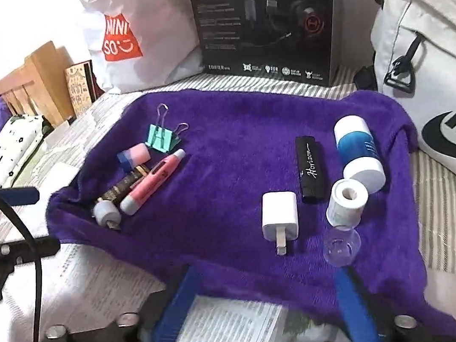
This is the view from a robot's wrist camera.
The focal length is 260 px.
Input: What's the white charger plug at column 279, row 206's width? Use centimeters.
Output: Looks like 2.6 centimeters.
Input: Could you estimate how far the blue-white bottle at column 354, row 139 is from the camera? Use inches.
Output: About 8.6 inches.
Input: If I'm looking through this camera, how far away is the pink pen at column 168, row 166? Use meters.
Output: About 0.251 meters.
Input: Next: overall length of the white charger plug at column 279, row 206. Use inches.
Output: Best guess, 1.9 inches.
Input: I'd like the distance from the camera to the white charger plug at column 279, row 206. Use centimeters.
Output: 19.4 centimeters, roughly.
